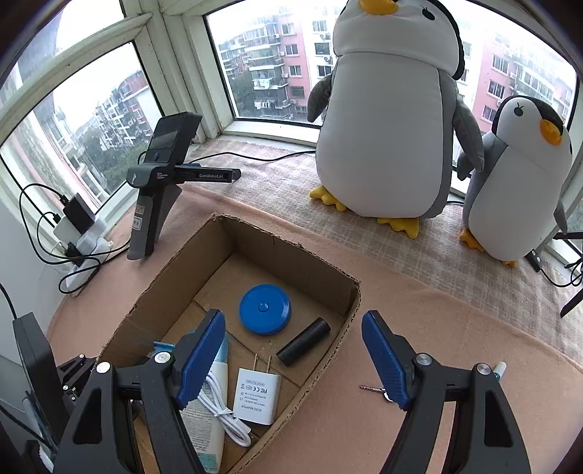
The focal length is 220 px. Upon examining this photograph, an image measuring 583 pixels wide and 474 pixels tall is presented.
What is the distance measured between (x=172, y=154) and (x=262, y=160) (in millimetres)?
161

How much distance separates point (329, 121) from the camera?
0.214m

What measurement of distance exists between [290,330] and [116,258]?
307mm

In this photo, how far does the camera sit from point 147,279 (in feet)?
0.843

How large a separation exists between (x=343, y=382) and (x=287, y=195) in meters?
0.241

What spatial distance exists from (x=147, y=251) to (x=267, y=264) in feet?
0.594

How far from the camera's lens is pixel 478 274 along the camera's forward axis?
0.193 metres

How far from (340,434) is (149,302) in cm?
20.8

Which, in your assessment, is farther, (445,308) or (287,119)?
(287,119)

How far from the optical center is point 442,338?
0.542 ft

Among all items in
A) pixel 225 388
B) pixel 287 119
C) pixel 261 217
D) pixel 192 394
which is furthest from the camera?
pixel 287 119

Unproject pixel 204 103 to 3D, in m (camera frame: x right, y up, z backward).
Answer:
(-0.183, 0.304, -0.383)

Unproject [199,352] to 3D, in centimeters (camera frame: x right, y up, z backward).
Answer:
(-3.6, -4.2, -7.6)

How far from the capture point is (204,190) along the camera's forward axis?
0.345 m

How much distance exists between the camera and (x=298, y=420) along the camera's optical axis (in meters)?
0.148

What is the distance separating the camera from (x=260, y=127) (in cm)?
42.1

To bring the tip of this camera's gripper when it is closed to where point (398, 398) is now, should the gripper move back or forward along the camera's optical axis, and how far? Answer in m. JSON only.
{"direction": "back", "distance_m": 0.071}

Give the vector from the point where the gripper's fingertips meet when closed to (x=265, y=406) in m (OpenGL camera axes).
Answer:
(-0.021, -0.088, -0.013)

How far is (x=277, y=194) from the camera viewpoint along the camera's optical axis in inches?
12.33

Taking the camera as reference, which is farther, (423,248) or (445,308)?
(423,248)

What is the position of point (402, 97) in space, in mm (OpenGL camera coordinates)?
(101, 134, -151)

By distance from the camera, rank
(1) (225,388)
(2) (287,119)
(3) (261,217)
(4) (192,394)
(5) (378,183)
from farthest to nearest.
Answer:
(2) (287,119), (3) (261,217), (5) (378,183), (1) (225,388), (4) (192,394)

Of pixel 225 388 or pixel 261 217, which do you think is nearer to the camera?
pixel 225 388

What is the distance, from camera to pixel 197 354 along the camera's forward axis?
7.4cm

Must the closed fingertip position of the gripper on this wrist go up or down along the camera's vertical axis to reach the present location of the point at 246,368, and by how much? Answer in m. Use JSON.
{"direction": "down", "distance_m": 0.073}

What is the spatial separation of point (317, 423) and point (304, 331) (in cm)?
8.5

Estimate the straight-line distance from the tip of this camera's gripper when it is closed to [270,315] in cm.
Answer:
6.9
